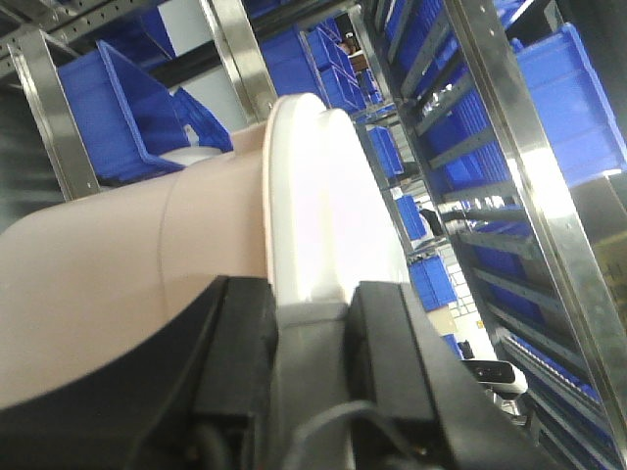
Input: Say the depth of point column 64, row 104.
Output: 122.5 centimeters.
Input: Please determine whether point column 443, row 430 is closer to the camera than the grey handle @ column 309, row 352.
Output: Yes.
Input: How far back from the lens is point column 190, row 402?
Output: 7.2 centimeters.
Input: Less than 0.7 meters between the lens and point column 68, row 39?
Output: No.
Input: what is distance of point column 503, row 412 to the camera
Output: 7.4 centimeters.
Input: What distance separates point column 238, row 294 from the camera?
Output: 10.6 centimeters.
